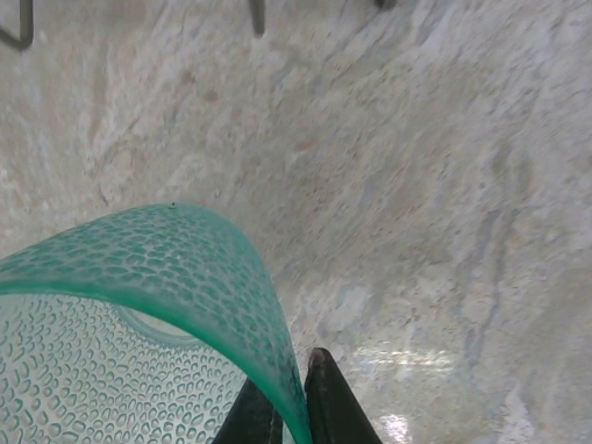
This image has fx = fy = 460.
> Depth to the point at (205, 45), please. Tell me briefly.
199 mm from the camera.
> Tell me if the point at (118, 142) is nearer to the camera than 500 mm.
yes
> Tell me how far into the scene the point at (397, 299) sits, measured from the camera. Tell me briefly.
Maybe 199 mm.
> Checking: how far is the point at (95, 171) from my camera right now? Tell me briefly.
Estimated at 197 mm.
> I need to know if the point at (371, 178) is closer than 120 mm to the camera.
no
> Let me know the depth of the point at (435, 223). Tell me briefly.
The depth is 199 mm.
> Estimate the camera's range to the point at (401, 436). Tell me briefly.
Around 198 mm.
